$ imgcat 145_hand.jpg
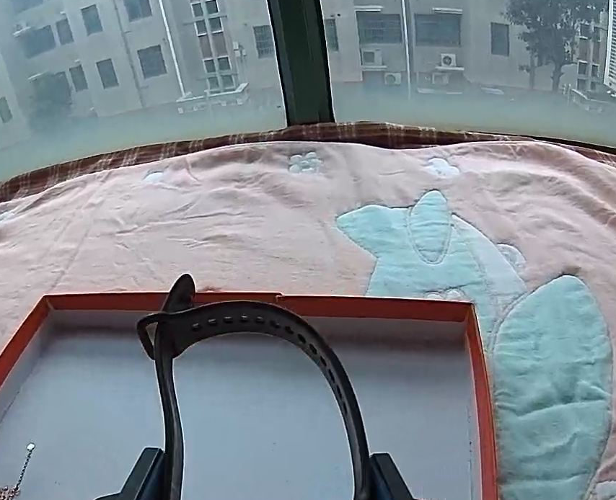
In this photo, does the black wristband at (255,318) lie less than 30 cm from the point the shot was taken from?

Yes.

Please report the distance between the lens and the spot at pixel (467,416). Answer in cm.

21.1

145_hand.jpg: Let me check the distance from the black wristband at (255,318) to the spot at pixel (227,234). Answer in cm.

25.7

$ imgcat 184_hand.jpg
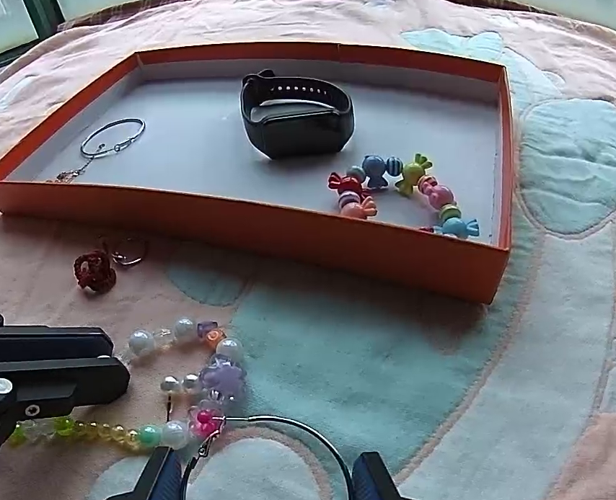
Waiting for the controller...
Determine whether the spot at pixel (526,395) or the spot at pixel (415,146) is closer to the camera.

spot at pixel (526,395)

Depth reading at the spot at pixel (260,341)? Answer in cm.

15.8

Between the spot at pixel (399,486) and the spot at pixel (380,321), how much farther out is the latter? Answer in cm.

4.4

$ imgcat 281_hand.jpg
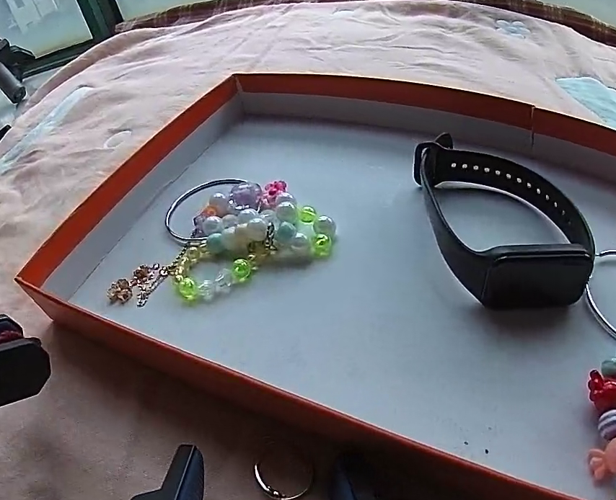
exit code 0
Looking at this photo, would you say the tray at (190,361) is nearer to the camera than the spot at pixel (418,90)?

Yes.

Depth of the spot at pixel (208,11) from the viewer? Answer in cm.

56.3

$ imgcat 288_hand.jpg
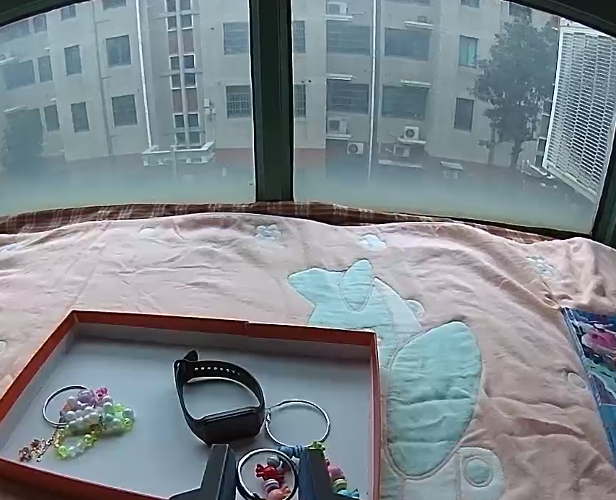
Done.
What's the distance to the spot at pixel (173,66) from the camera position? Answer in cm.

61.8

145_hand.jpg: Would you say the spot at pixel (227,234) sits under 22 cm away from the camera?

No.

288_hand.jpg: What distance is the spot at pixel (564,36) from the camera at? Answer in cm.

57.1

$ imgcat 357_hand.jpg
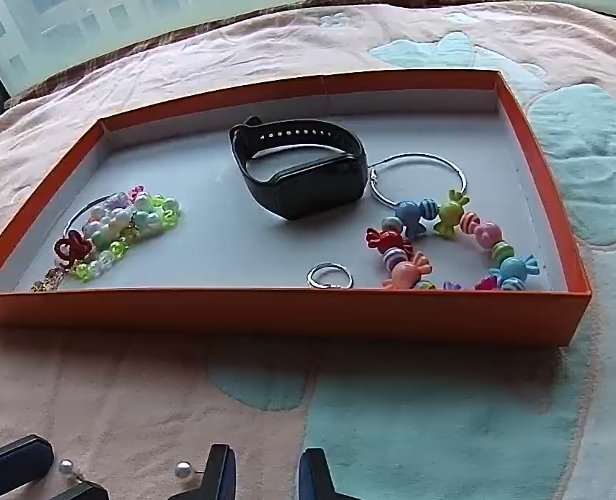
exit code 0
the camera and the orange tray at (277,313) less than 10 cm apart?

No.

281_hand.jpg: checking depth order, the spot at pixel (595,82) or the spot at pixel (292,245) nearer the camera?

spot at pixel (292,245)

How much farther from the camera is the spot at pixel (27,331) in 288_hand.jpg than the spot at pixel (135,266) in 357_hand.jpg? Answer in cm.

19.6

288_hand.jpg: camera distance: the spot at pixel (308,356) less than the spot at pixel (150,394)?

No.

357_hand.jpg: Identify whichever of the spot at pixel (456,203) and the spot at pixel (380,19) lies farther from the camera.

spot at pixel (380,19)

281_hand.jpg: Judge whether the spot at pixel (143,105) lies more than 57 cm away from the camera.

No.

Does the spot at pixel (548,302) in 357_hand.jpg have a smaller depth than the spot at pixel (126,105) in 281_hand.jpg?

Yes.

